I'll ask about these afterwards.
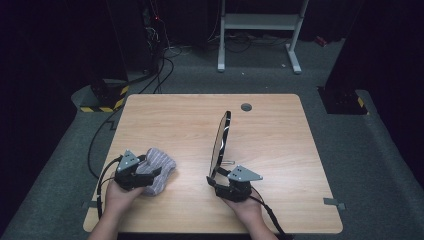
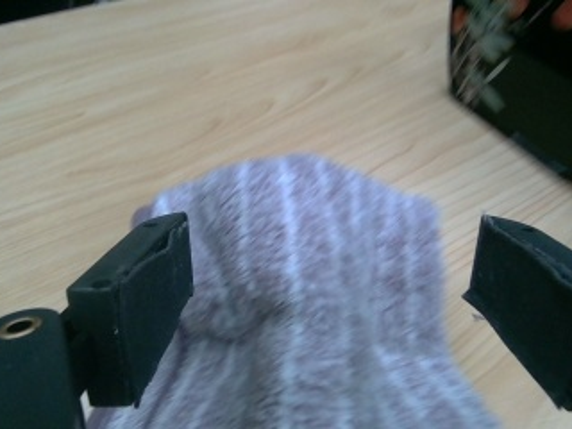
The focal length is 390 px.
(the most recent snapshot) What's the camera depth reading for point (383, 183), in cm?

Approximately 22cm.

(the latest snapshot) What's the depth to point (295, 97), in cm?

Roughly 28cm from the viewpoint.

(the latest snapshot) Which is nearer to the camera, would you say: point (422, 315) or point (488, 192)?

Point (422, 315) is in front.

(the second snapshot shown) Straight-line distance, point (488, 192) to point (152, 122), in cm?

Around 22cm.

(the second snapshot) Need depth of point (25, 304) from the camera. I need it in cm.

The camera is 18cm from point (25, 304).

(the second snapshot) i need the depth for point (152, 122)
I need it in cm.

I'd say 26cm.

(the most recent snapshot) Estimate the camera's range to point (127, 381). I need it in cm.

Maybe 7cm.

